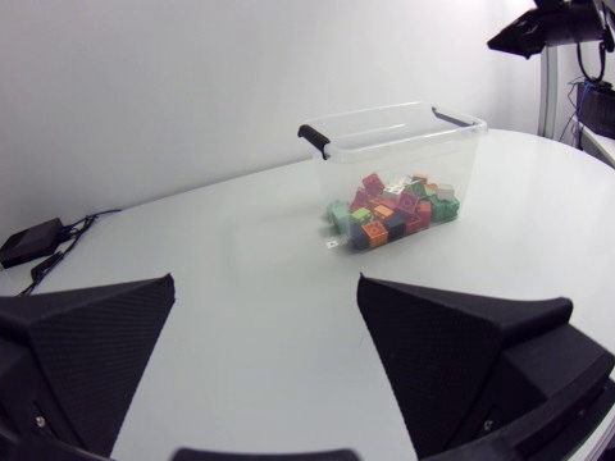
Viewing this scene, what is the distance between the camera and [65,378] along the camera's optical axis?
0.04m

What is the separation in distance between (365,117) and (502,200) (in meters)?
0.34

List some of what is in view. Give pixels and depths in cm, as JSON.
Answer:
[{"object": "black box", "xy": [30, 240], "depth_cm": 51.4}, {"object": "bricks", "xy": [385, 211], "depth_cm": 41.9}, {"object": "container", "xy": [405, 128], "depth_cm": 52.7}]

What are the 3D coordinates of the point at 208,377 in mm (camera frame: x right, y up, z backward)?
(-111, -177, -299)

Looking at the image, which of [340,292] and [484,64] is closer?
[340,292]

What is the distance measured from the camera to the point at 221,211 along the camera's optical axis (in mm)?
616

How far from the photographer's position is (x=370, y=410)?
0.825ft

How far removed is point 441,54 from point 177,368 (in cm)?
104.4

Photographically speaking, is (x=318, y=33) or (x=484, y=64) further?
(x=484, y=64)

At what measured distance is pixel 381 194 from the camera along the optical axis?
396 millimetres

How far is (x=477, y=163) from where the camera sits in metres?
0.66

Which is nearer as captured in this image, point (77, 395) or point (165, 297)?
point (77, 395)

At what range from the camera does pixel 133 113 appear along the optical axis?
1.915 feet

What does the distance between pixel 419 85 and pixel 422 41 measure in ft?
0.47

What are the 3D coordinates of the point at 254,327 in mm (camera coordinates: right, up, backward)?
(-66, -127, -359)

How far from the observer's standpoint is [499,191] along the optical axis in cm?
53.9

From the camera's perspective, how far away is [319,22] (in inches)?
23.71

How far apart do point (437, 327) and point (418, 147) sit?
33.3cm
